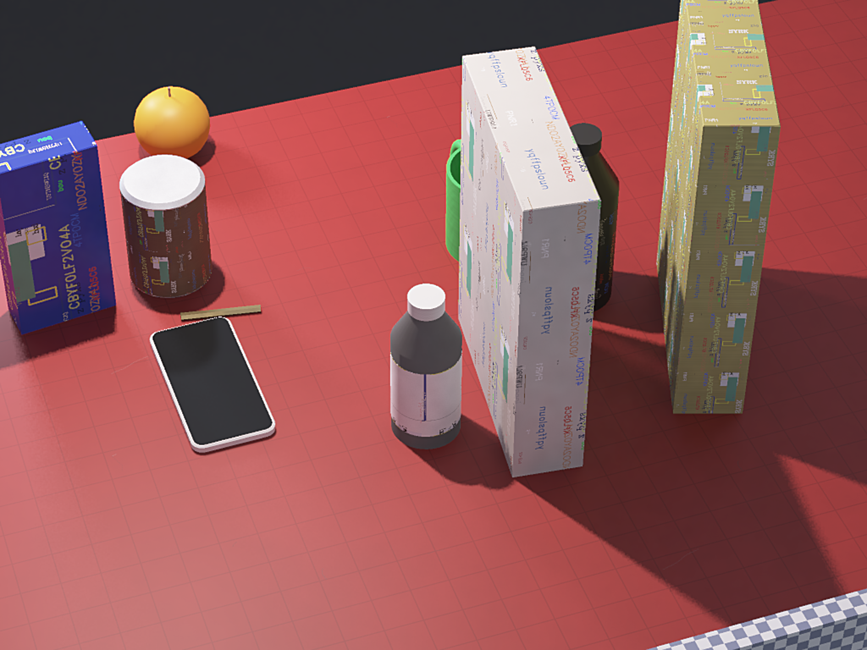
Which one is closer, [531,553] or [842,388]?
[531,553]

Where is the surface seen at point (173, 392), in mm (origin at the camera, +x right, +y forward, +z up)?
(-221, 1975, -57)

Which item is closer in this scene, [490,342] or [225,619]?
[225,619]

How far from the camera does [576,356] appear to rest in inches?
72.24

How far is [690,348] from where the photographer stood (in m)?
1.917

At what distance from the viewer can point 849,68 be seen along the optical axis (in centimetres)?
232.8

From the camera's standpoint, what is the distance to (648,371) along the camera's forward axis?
2007 mm

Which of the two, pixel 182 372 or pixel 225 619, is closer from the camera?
pixel 225 619

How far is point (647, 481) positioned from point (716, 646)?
278mm

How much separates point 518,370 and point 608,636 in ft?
0.718

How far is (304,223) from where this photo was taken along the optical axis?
214.9cm

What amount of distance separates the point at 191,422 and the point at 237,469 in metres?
0.062

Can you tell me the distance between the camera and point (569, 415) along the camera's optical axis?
6.165ft

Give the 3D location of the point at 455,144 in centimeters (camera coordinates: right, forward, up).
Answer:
(2.0, 212.3, 16.5)

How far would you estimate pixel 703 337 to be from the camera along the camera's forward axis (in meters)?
1.909

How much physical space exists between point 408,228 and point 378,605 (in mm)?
453

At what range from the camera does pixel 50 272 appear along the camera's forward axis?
2.007 m
